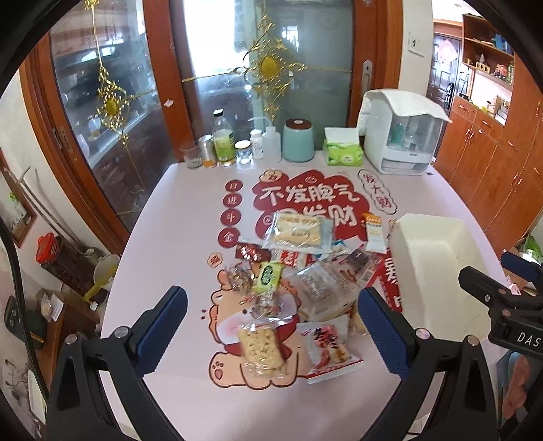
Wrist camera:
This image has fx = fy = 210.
Operator: Does the teal canister lie beyond 300 millimetres of the camera? If it isn't there, say "absent".
Robot: Yes.
Operator: From where this photo was taken, how far away is the point at x=428, y=185? Answer in mm. Leave out the unit.
Robot: 601
Operator: What depth would a depth sensor at the camera report for the rice-cracker packet seen at x=261, y=349? Answer in mm. Leave out the unit. If it isn't there, say "absent".
Robot: 295
Operator: How distant is the point at x=128, y=288 from the tissue box seen at x=342, y=152? Answer in mm. Leave out the unit. If it isn't there, say "absent".
Robot: 741
Operator: Where in the image do you see a white appliance, and how far from the camera (in mm)? If it isn't there, say "absent".
Robot: x=400, y=139, 532 millimetres
